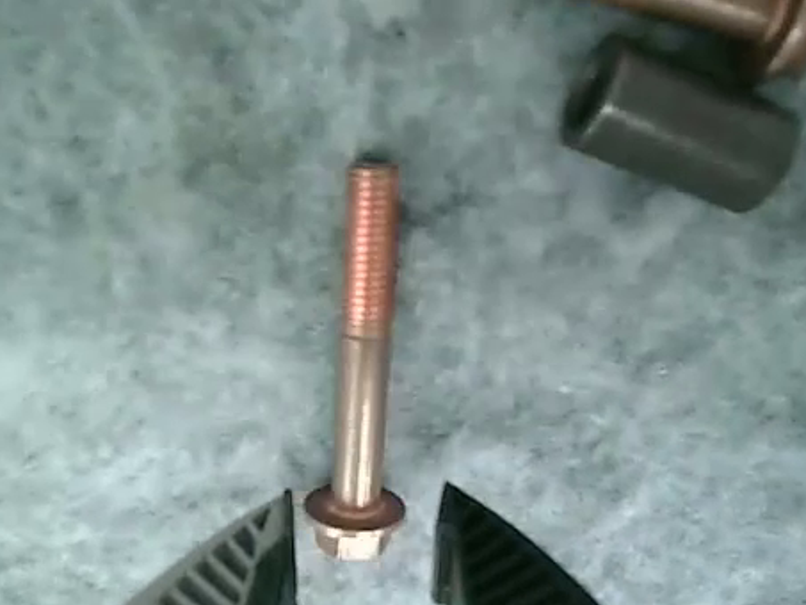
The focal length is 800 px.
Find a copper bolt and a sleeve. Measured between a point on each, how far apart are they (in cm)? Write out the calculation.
Copper bolt: at (362, 349), depth ≈ 14.9 cm
Sleeve: at (677, 125), depth ≈ 13.0 cm
Gap in the image plane ≈ 6.2 cm
Depth gap = 14.9 - 13.0 = 1.9 cm
Straight-line distance = √(gap in the image plane² + depth gap²) = √(6.2² + 1.9²) = 6.5 cm
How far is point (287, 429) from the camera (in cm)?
16.2
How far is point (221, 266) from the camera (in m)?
0.145
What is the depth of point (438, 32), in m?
0.131
